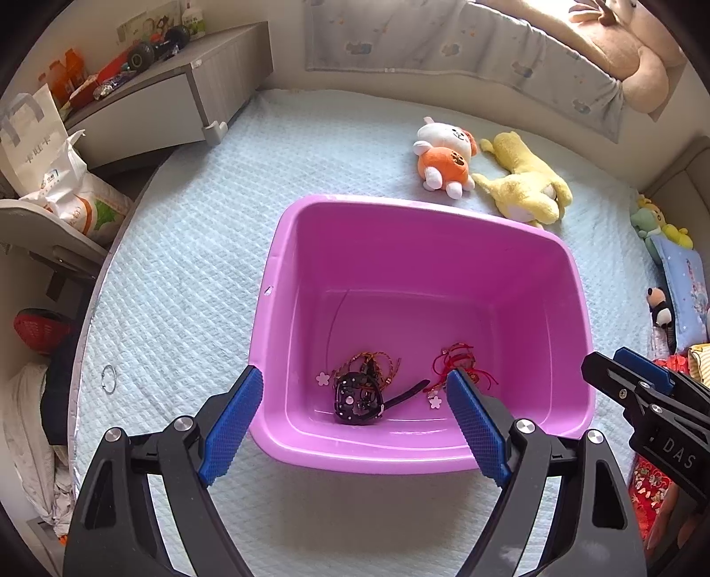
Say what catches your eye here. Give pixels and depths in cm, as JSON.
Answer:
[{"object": "purple bin", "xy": [444, 222], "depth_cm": 28.4}, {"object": "purple tub", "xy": [573, 284], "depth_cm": 26.0}, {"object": "black watch", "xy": [357, 397], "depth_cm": 36.2}]

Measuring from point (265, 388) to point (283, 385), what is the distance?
0.052m

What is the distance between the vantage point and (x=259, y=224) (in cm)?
46.7

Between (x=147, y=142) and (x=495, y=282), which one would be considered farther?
(x=147, y=142)

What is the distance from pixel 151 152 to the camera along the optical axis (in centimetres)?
52.0

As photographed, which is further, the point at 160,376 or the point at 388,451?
the point at 160,376

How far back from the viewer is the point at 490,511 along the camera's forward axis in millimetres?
299

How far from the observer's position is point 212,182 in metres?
0.508

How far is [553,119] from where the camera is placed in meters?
0.615

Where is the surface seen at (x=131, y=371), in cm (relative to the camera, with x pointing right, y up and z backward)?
(-39.4, -13.1, -34.7)

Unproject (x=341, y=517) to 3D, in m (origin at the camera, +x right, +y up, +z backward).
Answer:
(-0.019, -0.319, -0.299)

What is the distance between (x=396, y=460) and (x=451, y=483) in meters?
0.241

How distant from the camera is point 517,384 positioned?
1.127 feet

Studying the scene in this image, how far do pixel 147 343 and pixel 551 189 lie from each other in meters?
0.892

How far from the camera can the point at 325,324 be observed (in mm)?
410

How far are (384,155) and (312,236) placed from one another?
1.274ft

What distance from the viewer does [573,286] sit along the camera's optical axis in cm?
25.9

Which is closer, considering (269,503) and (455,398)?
(455,398)
